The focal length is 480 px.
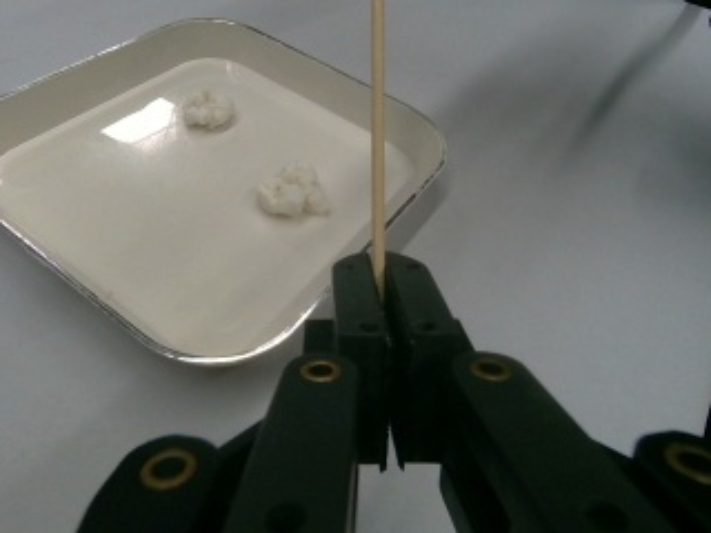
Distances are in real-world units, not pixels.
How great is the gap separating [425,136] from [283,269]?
0.090 m

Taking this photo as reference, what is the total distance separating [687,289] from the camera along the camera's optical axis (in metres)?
0.200

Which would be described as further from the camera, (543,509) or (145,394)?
(145,394)

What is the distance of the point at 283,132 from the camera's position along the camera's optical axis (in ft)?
0.700

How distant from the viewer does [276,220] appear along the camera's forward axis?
0.595ft

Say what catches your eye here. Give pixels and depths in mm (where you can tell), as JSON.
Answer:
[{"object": "tray", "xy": [54, 105], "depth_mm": 189}, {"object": "skewer", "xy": [378, 134]}]

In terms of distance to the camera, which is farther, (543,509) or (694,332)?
(694,332)

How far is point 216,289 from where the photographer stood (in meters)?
0.158

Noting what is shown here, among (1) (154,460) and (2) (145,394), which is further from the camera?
(2) (145,394)

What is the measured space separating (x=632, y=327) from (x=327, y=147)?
13.9cm

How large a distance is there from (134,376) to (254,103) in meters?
0.140

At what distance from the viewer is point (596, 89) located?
0.952 feet

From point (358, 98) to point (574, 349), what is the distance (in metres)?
0.138

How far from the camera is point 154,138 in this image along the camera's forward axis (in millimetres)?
198

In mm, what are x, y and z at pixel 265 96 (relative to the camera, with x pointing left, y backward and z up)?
(43, -227, 81)

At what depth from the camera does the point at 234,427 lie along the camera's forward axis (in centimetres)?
13.4

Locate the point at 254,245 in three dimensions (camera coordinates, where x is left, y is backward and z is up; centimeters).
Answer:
(3.7, -17.2, 0.8)

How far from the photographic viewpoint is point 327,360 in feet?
0.233
